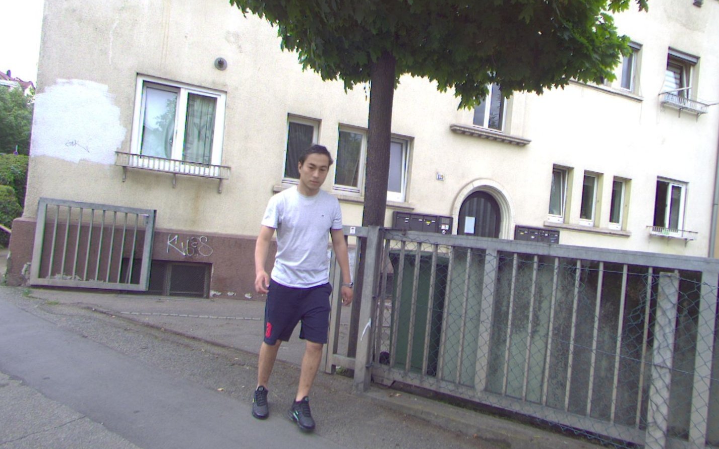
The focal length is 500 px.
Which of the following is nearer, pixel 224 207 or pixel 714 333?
pixel 714 333

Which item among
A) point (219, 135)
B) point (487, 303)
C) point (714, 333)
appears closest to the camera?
point (714, 333)

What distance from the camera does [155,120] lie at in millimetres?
7655

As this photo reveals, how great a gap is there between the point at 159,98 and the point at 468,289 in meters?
6.00

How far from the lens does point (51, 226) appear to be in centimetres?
695

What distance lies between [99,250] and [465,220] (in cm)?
673

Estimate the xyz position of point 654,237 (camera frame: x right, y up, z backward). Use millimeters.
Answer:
(6843, -294, -10953)

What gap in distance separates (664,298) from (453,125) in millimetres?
6595

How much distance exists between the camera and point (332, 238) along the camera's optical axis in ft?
11.3

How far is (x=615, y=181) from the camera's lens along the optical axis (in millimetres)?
10723

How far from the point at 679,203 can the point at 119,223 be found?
12.0 meters

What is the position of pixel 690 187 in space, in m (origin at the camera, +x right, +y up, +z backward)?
(8.00, 0.86, -11.37)

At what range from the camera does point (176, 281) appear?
767cm

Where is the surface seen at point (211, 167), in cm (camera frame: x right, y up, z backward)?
(-218, 81, -766)

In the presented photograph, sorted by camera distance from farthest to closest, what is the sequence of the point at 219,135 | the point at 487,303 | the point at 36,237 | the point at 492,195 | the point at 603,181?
1. the point at 603,181
2. the point at 492,195
3. the point at 219,135
4. the point at 36,237
5. the point at 487,303

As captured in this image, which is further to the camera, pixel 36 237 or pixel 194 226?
pixel 194 226

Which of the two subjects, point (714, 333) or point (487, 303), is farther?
point (487, 303)

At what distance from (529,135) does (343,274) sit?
744 cm

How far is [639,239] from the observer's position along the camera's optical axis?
35.4 ft

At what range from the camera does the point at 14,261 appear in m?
6.83

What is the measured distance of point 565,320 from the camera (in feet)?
10.5

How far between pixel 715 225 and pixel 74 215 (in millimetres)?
13359

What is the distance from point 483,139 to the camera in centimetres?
930
